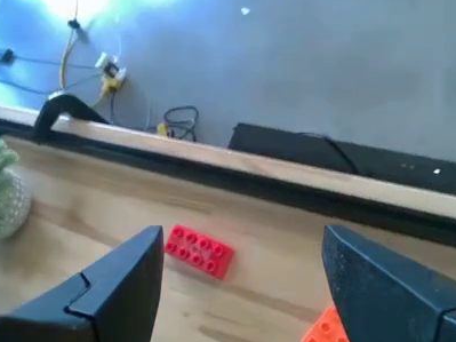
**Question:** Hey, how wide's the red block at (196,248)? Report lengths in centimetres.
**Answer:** Close to 3.1 centimetres.

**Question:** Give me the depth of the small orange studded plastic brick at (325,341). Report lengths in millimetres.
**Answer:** 296 millimetres.

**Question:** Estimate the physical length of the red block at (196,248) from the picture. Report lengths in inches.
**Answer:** It's about 2.6 inches long.

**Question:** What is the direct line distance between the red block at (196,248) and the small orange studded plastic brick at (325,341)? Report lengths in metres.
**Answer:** Best guess: 0.142 metres.

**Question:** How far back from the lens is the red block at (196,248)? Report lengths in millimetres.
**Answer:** The depth is 367 millimetres.

